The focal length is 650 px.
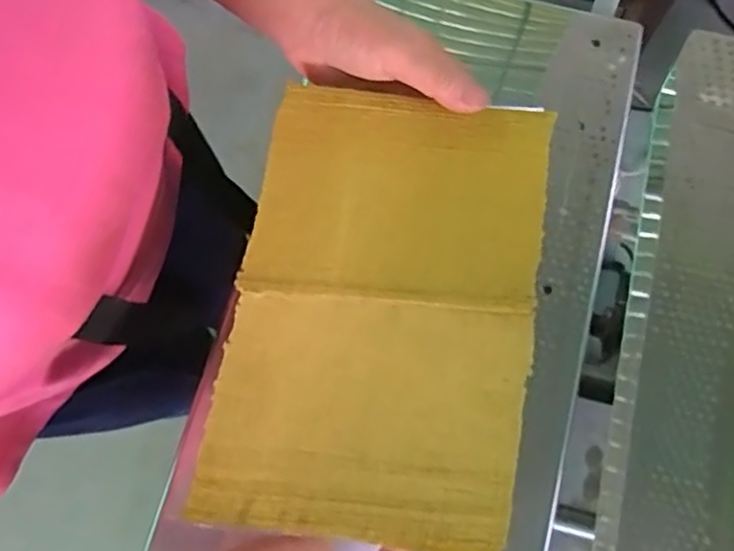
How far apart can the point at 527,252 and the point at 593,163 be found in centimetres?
69.5

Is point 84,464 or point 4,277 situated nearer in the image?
point 4,277

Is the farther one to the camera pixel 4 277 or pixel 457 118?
pixel 457 118

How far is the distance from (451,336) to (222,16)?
3.484 ft

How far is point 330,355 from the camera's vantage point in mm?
353

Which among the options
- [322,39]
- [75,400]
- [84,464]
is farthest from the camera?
[84,464]

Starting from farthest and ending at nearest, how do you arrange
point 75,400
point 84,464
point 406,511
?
point 84,464 → point 75,400 → point 406,511

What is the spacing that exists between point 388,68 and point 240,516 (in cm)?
25.0

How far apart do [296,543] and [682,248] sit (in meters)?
0.928

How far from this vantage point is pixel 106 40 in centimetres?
26.3

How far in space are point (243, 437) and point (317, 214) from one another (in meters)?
0.123

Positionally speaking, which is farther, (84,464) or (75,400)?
(84,464)

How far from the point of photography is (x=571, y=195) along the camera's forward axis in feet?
3.363

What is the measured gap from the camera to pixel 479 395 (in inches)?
13.59

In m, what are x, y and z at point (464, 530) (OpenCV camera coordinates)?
(0.049, 0.125, 0.336)

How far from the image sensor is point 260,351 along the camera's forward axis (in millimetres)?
357

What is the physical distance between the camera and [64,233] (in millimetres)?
259

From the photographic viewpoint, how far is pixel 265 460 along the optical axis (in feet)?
1.137

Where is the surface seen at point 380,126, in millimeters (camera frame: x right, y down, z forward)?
(8, -86, 372)

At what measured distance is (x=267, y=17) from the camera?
1.227 feet

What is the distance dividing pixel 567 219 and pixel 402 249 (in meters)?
0.744

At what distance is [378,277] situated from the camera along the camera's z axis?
35.9 cm

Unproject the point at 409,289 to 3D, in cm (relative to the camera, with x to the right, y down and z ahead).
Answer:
(2.4, 0.7, 35.7)
